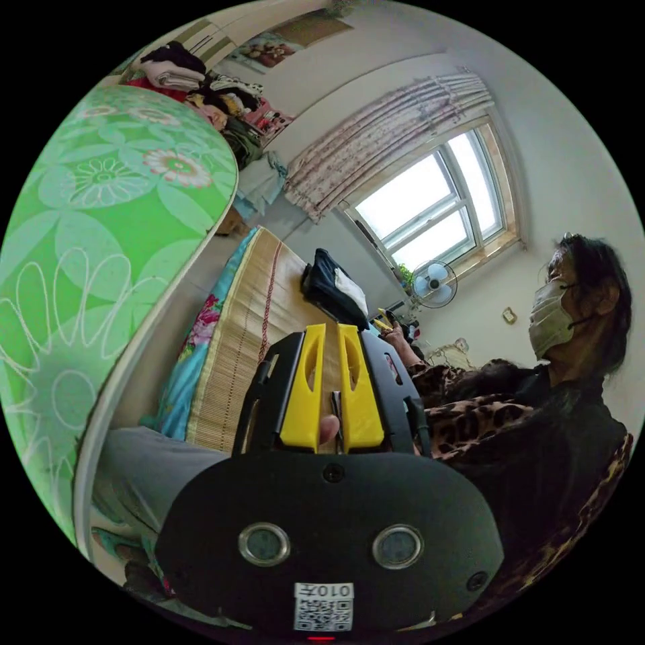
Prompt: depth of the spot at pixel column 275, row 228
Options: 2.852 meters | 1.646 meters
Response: 1.646 meters

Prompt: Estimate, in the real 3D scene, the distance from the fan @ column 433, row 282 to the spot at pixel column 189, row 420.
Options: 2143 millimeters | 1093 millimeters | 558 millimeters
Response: 2143 millimeters

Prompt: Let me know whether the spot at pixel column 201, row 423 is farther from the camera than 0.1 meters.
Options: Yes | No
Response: Yes

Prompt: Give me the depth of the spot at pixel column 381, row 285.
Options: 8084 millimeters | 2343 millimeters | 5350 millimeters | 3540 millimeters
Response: 2343 millimeters

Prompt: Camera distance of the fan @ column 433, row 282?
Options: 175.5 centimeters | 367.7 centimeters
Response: 175.5 centimeters

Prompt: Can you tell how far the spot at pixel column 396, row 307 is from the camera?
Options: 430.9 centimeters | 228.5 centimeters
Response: 228.5 centimeters

